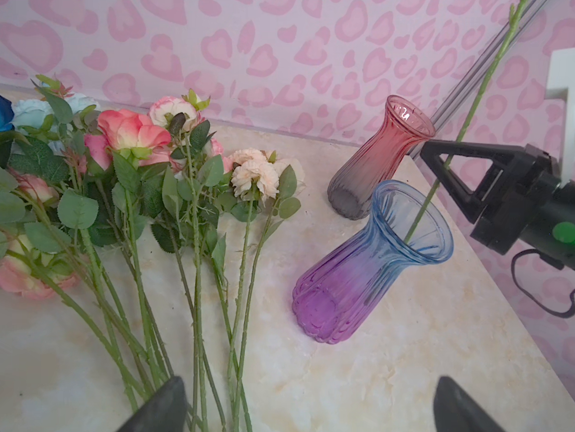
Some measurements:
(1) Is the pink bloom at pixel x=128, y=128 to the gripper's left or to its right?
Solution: Easy: left.
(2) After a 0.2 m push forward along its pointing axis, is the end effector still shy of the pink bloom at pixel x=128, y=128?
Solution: yes
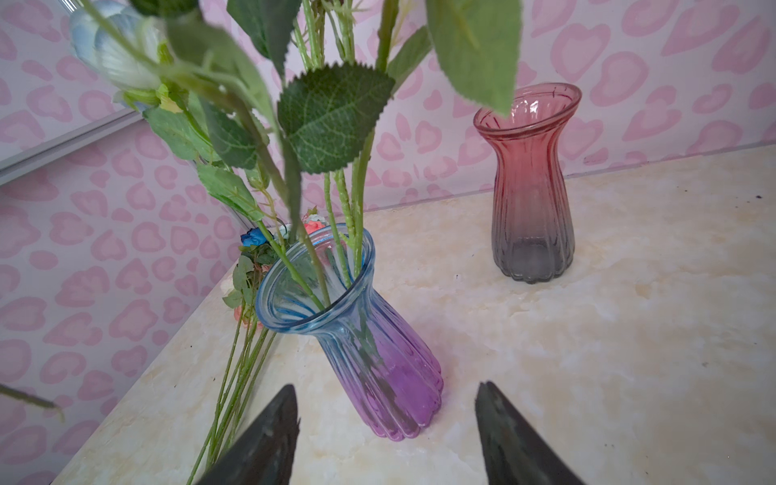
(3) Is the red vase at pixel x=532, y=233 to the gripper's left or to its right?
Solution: Easy: right.
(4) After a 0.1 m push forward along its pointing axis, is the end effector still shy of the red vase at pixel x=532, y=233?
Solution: yes
